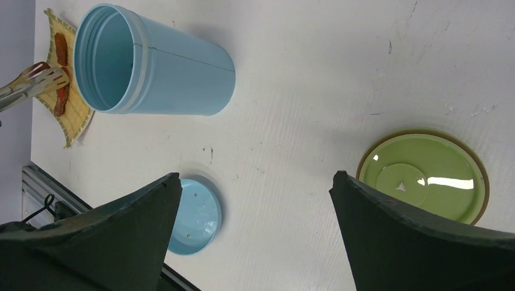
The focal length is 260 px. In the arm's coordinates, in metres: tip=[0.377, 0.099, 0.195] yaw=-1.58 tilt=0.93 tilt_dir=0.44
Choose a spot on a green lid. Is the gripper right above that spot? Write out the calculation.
Green lid: pixel (425, 173)
Spot straight below the gripper: (333, 153)
Error right in the picture: about 0.091 m
Error up in the picture: about -0.015 m
Picture right, in the arm's axes = (cos(yaw), sin(yaw)) = (cos(-1.58), sin(-1.58)) = (-0.009, -1.000)
Picture up, in the arm's axes = (-sin(yaw), cos(yaw)) = (1.000, -0.009)
Move = error right * picture right + error up * picture up = 0.091 * (-0.009, -1.000) + (-0.015) * (1.000, -0.009) = (-0.016, -0.091) m
New position = tip + move = (0.377, 0.099) + (-0.016, -0.091) = (0.361, 0.008) m
Distance to move = sqrt((-0.016)^2 + (-0.091)^2) = 0.092 m
Lined up (within 0.02 m)? 0.092 >= 0.02, so no
